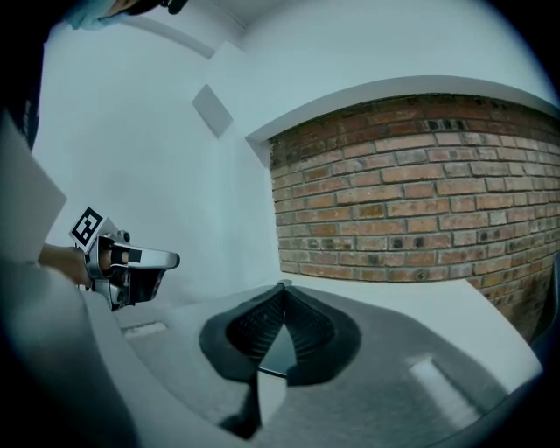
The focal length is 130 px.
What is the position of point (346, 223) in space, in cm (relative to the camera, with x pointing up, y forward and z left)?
(-1.0, 47.2, -25.2)

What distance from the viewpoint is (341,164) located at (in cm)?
47.0

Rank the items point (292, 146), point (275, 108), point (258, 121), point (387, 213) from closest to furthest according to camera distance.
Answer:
point (387, 213)
point (275, 108)
point (258, 121)
point (292, 146)

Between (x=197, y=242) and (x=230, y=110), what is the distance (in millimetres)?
614

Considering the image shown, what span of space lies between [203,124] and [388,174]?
853 mm

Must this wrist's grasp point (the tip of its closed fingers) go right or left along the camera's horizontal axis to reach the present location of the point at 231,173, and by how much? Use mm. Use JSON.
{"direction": "left", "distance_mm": 204}

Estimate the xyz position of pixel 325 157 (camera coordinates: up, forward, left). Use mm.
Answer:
(262, 506, -184)

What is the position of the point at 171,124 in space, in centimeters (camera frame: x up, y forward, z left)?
(42.8, 41.0, 48.3)

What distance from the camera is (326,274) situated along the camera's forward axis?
523mm

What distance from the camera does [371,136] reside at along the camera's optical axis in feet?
1.294

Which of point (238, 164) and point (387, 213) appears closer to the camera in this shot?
point (387, 213)

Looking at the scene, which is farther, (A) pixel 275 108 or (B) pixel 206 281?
(B) pixel 206 281

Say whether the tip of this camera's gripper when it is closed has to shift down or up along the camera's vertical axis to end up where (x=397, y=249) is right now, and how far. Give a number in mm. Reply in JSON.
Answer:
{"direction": "down", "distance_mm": 49}

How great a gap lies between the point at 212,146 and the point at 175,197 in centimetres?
31.9

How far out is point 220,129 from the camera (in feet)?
1.824

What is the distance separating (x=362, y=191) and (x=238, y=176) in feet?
1.612

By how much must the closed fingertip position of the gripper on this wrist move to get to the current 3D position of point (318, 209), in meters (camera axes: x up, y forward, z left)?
(0.100, 0.431, -0.162)

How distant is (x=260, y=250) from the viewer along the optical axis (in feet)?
1.930

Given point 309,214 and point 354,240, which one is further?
point 309,214

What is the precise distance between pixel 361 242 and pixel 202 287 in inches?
26.43

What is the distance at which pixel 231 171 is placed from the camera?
0.531 meters

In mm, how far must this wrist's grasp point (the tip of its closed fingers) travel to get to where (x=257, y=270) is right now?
498

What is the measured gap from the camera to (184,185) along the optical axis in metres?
0.473

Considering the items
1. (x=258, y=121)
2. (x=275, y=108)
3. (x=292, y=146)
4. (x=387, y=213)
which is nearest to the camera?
(x=387, y=213)

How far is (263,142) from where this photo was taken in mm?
641

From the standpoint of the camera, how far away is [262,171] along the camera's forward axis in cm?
63.9

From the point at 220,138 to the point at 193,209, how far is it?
0.384m
